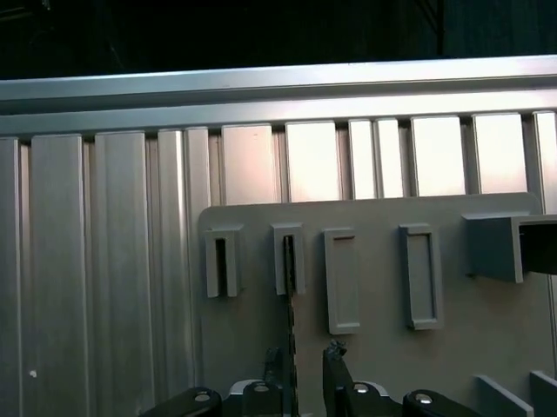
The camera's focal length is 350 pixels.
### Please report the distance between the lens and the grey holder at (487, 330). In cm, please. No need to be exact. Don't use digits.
Twenty centimetres.

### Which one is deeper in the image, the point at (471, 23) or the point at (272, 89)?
The point at (471, 23).

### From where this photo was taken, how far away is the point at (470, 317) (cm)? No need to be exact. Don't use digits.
Twenty-one centimetres.

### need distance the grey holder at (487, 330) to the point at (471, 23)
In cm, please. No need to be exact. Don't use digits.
One hundred twenty centimetres.

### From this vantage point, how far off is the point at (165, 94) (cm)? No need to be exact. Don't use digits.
Twenty-one centimetres.

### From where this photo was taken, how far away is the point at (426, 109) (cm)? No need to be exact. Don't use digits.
Twenty-two centimetres.

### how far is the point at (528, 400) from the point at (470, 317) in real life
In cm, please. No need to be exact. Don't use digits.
Six centimetres.

